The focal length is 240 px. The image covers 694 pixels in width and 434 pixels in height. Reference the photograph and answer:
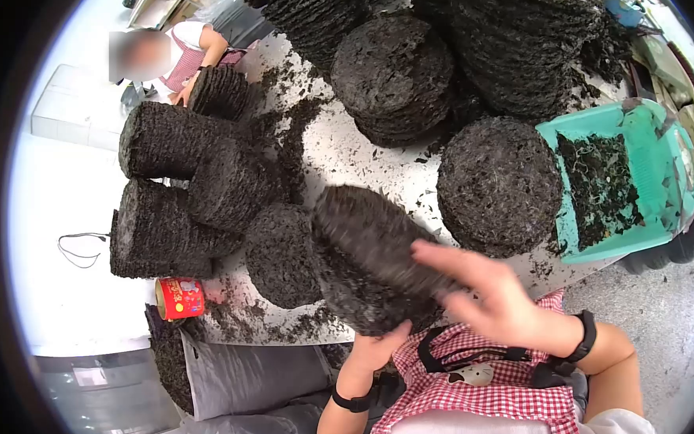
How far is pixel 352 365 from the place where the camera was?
0.899ft

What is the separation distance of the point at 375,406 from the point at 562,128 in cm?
59.8

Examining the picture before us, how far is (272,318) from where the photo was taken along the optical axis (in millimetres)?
588

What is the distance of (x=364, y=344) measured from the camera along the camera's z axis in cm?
26.2

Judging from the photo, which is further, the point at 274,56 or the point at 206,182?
the point at 274,56

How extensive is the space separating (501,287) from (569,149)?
32.5 cm

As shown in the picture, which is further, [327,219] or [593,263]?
[593,263]

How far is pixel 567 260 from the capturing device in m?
0.276

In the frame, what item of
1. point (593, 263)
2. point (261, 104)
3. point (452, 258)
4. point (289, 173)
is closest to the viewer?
point (452, 258)

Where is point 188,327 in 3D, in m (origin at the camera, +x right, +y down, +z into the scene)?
(-0.695, 0.451, 0.791)

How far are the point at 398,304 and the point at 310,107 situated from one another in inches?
20.57

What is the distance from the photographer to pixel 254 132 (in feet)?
2.198

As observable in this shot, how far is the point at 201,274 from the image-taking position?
70.9 cm

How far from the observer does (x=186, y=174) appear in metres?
0.532

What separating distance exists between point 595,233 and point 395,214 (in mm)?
365

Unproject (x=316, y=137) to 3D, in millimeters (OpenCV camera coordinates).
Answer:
(-76, -190, 562)

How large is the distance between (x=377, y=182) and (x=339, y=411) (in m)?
0.419

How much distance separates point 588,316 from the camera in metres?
0.157

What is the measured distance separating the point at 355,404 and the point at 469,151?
1.400 feet

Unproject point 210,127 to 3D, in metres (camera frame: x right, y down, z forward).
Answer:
(-0.388, -0.249, 0.566)

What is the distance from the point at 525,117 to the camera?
1.006ft

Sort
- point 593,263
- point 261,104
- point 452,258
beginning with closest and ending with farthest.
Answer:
point 452,258 → point 593,263 → point 261,104
